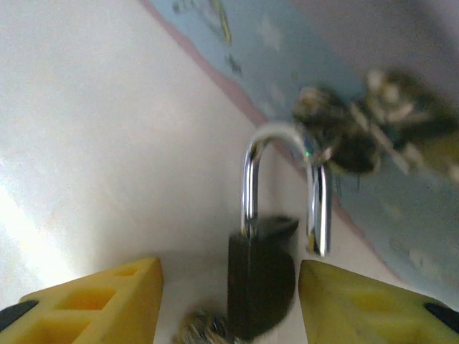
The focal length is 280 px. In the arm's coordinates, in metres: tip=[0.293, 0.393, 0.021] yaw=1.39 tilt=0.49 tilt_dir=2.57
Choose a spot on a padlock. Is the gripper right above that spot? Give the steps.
Padlock: pixel (265, 275)
Spot straight below the gripper: (232, 272)
Error right in the picture ~ 0.008 m
Error up in the picture ~ 0.002 m
Picture right, in the arm's axes = (cos(yaw), sin(yaw)) = (cos(1.39), sin(1.39)) = (0.180, 0.984)
Picture up, in the arm's axes = (-sin(yaw), cos(yaw)) = (-0.984, 0.180)
Move = error right * picture right + error up * picture up = 0.008 * (0.180, 0.984) + 0.002 * (-0.984, 0.180) = (-0.001, 0.008) m
Goal = tip + move = (0.293, 0.393) + (-0.001, 0.008) = (0.292, 0.401) m
Distance to move = sqrt((-0.001)**2 + 0.008**2) = 0.008 m
Lined up (within 0.02 m)? 0.008 < 0.02, so yes
